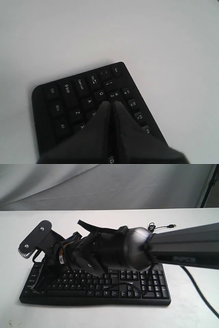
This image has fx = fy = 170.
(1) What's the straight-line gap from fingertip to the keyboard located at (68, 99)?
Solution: 11.3 centimetres
